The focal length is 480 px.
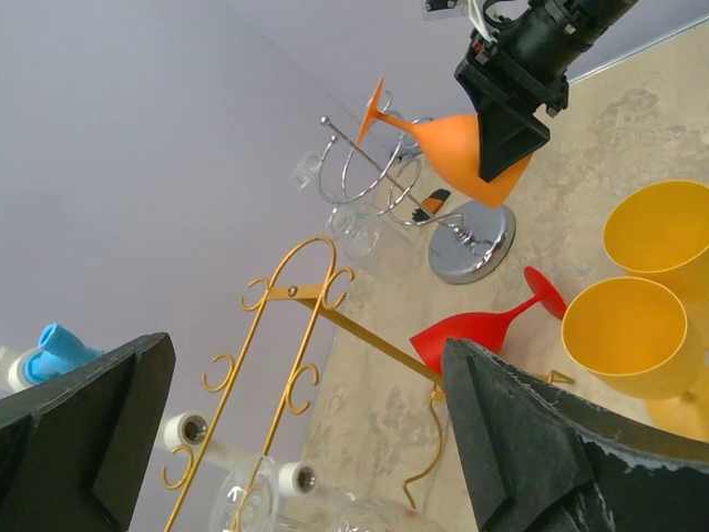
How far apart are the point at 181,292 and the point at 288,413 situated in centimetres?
27.2

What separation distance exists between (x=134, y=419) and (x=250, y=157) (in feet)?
2.556

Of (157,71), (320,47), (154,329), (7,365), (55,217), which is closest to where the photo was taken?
(7,365)

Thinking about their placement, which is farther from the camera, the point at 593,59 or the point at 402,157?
the point at 402,157

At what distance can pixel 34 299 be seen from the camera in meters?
0.588

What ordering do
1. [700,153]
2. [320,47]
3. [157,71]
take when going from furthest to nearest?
[320,47] → [157,71] → [700,153]

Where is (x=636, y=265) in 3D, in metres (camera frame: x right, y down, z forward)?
(0.235, 0.000, 0.408)

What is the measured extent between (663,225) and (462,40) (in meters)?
0.546

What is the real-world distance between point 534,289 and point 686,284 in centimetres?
21.6

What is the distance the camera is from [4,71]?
0.613 metres

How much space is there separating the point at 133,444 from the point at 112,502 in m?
0.015

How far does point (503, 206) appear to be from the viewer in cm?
72.5

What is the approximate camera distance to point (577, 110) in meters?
0.739

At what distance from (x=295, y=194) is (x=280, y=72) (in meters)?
0.249

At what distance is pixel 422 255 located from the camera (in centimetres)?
82.8

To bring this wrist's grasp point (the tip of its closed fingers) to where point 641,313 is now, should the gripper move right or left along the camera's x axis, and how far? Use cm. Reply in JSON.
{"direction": "right", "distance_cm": 24.5}

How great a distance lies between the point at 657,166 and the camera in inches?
23.37

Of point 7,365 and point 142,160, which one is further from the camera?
point 142,160

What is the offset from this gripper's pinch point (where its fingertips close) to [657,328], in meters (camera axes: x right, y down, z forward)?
(0.257, 0.025, 0.242)

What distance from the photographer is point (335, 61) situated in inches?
36.49

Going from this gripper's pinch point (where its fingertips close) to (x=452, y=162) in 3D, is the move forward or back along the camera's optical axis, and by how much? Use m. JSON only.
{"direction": "forward", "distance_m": 0.330}

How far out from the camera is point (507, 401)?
9.8 centimetres

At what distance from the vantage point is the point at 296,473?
1.709 feet

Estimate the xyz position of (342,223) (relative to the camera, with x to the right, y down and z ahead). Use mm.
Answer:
(-16, -53, 596)

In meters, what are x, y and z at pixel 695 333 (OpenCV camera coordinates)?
(0.237, 0.047, 0.341)

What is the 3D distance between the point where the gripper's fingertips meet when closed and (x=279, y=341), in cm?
68.6

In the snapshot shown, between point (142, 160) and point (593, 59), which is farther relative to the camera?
point (593, 59)
